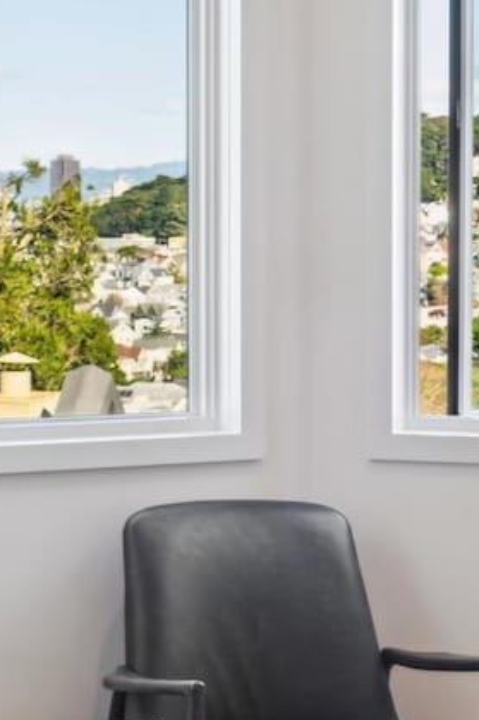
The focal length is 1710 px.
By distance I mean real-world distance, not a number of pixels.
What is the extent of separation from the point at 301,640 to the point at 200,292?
80 centimetres

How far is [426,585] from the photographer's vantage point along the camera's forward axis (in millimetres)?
3663

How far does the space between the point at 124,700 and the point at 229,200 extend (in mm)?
1079

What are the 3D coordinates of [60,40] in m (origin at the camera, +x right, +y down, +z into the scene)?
(-0.39, -0.69, 3.65)

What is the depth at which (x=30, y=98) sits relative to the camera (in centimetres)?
363

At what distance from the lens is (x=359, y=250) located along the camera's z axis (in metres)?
3.66

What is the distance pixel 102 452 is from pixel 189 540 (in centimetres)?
28

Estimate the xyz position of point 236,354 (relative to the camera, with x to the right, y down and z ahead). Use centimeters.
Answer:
(-1, -1, 372)

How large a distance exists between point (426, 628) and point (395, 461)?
13.9 inches

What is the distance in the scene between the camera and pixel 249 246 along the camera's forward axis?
3659mm

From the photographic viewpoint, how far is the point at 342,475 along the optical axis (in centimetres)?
371

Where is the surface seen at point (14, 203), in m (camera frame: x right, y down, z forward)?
(-0.48, -0.33, 3.64)

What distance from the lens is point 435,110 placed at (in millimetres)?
3740

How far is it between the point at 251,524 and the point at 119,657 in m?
0.41

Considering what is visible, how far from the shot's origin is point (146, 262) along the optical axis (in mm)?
3752

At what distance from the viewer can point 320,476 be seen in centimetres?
372

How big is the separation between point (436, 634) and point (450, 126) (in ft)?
3.59

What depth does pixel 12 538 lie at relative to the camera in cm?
353
